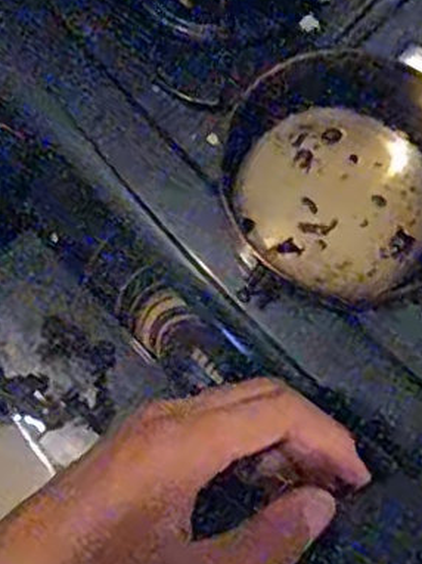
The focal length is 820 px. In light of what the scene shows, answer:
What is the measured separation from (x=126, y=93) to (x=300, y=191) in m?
0.153

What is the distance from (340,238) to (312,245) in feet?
0.059

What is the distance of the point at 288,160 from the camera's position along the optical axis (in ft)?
1.726

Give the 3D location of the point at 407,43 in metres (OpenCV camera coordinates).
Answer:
(0.132, -0.160, 0.548)

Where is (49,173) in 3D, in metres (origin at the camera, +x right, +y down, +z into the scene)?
(-0.120, -0.080, 0.598)

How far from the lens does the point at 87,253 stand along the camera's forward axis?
0.613 metres

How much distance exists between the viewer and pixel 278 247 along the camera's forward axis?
0.518 m

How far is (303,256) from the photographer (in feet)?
1.684

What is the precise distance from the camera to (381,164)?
0.526 m

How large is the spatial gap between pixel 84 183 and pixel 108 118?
0.052 m

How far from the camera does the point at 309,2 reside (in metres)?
0.543

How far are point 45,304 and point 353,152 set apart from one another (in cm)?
25.9

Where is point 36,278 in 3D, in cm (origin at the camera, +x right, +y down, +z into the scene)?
(-13.3, -0.3, 62.1)

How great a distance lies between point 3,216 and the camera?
604 millimetres

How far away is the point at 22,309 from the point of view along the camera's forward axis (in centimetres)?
62.9

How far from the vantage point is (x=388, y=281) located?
1.700ft
